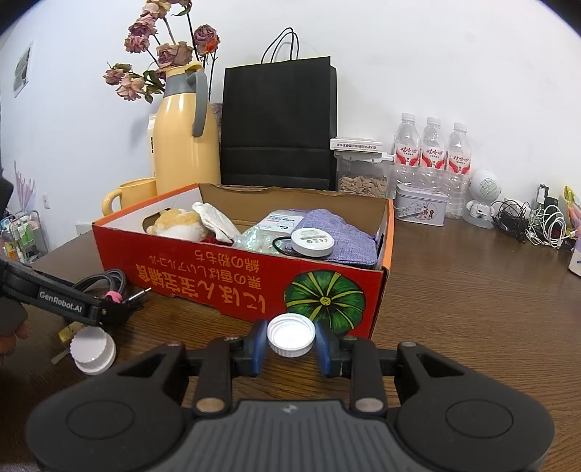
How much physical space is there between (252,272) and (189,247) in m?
0.059

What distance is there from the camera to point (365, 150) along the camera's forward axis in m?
0.451

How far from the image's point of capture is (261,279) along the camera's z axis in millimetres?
199

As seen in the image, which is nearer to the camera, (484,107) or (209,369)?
(209,369)

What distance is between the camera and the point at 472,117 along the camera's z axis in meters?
0.467

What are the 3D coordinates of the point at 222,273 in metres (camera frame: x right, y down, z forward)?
(-0.054, 0.009, 0.210)

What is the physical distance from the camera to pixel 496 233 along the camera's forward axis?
476 millimetres

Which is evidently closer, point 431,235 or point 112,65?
point 431,235

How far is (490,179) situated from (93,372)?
0.730 m

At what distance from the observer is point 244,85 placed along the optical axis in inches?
19.78

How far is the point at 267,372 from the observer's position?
0.179m

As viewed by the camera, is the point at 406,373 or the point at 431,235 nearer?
the point at 406,373

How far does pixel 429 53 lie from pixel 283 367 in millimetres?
703

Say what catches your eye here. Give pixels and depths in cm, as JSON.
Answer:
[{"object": "white cap", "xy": [291, 335], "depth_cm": 13.5}, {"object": "box", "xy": [203, 280], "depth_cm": 22.2}]

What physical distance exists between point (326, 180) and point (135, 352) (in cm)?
46.9

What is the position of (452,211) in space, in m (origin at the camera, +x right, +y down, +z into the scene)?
(0.370, -0.117, 0.533)

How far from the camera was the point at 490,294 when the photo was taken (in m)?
0.261

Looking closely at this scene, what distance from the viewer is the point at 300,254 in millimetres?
251
